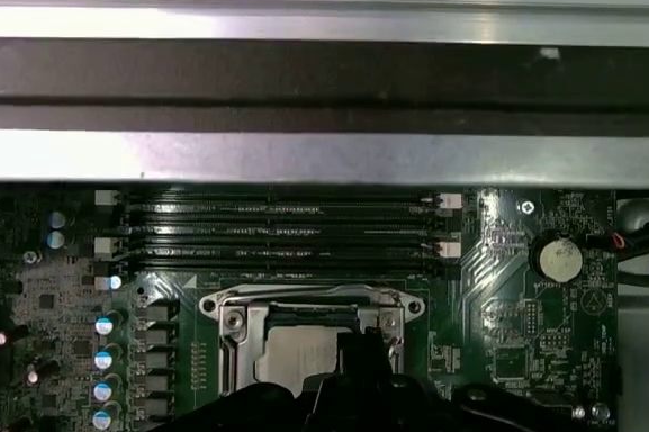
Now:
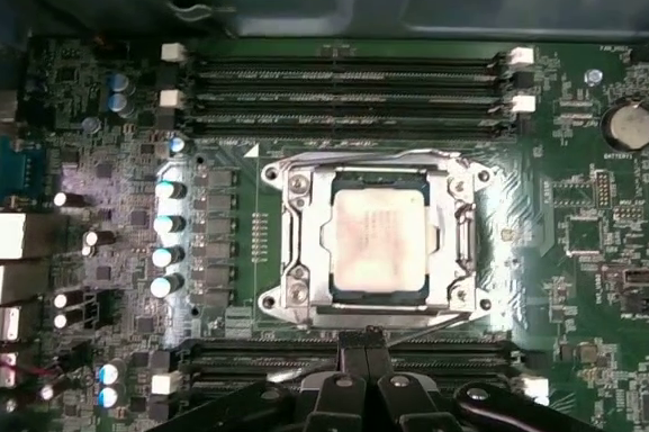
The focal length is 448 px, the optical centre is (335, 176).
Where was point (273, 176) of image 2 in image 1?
[210, 307]
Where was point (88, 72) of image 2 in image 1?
[28, 202]
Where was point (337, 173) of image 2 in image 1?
[271, 308]
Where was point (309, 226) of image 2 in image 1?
[244, 361]
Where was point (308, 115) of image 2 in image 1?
[245, 247]
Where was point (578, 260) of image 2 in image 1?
[504, 386]
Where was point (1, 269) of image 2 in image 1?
out of view
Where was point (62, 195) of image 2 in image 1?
[4, 335]
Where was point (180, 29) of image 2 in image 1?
hidden
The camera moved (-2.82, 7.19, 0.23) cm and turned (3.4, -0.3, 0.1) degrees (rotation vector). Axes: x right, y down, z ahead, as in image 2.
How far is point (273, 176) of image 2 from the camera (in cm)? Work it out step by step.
In image 1: (210, 307)
Lens distortion: small
Without the rotation = (210, 307) rotated by (-3.4, 0.3, -0.1) degrees = (210, 336)
Shift in y = 336 - 176 = 160 px
Pixels from centre = 336 - 176 = 160 px
Depth = (focal length * move down - pixels from centre * move ahead) / shift = (448 * 7.19 - 160 * 0.23) / 160 = (3221.12 - 36.8) / 160 = 3184.32 / 160 = 19.9 cm
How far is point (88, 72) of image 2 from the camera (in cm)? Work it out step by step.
In image 1: (28, 202)
Lens distortion: small
Without the rotation = (28, 202) rotated by (-3.4, 0.3, -0.1) degrees = (30, 229)
Shift in y = 229 - 72 = 157 px
Pixels from centre = 229 - 176 = 53 px
Depth = (focal length * move down - pixels from centre * move ahead) / shift = (448 * 7.19 - 53 * 0.23) / 157 = (3221.12 - 12.19) / 157 = 3208.93 / 157 = 20.4 cm
